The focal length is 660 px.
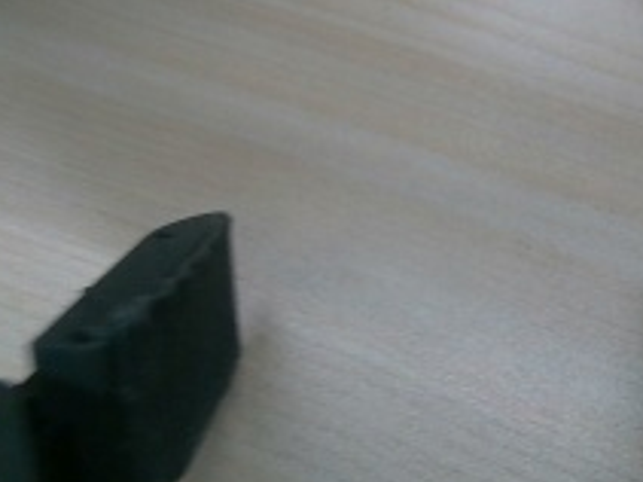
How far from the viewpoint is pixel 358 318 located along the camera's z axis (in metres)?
0.108

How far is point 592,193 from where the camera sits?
0.366 feet

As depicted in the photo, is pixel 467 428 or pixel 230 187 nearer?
pixel 467 428

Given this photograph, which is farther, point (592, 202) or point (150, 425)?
point (592, 202)

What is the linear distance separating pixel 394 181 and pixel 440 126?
0.048ft

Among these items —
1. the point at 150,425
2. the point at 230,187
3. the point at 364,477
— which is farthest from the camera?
the point at 230,187

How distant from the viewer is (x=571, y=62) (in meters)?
0.124

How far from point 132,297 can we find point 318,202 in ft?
0.171

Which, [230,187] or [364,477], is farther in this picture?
[230,187]

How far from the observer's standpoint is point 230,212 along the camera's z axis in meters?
0.119

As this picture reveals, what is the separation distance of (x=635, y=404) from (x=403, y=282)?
1.59 inches

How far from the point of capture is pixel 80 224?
122 mm

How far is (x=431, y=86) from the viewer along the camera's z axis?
0.126 meters

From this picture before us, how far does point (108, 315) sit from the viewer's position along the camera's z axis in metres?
0.067

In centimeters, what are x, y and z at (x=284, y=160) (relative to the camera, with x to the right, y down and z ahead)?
(-0.6, -1.5, 12.2)

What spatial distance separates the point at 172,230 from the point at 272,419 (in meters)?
0.034

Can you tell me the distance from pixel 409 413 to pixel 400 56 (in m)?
0.069

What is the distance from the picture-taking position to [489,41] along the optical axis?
5.08 inches

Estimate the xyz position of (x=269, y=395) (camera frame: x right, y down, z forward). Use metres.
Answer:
(-0.007, 0.023, 0.104)

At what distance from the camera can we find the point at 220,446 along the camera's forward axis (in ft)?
0.334

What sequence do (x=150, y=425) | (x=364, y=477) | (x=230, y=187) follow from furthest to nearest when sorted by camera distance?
(x=230, y=187) > (x=364, y=477) > (x=150, y=425)

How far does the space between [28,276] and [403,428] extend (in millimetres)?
68

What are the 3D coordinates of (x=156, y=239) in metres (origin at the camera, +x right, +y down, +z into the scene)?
(-0.020, 0.000, 0.085)
